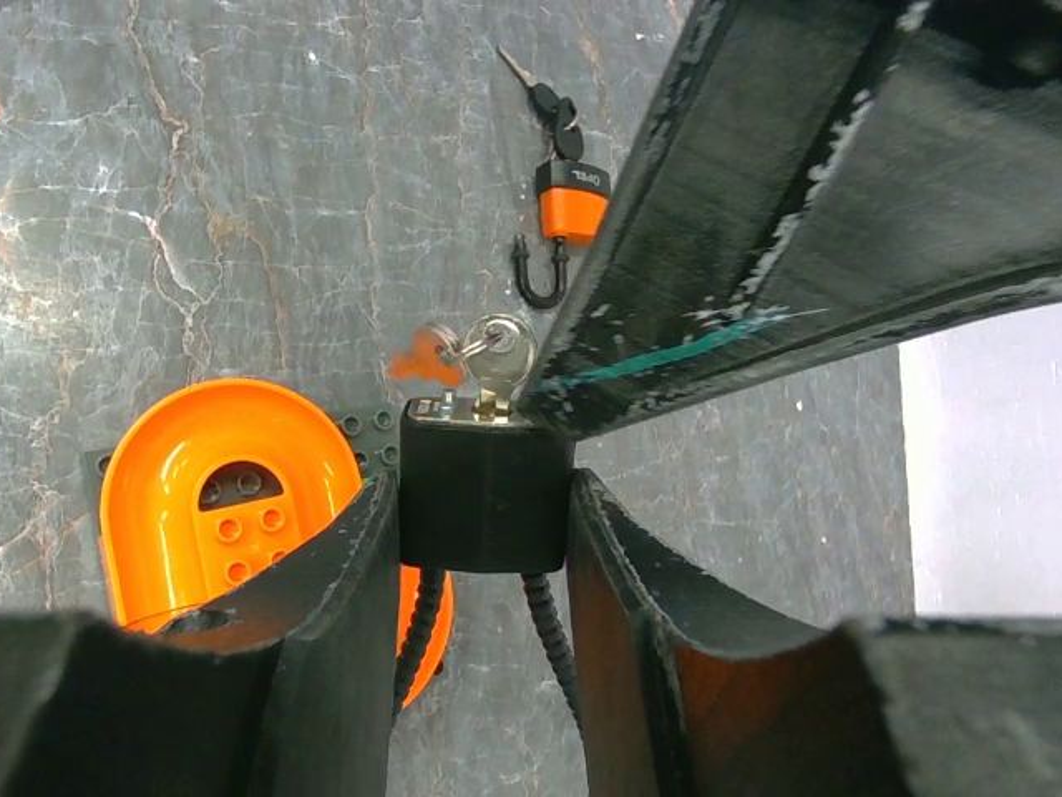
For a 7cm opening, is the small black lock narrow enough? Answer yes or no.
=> yes
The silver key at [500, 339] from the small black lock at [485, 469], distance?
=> 2.9cm
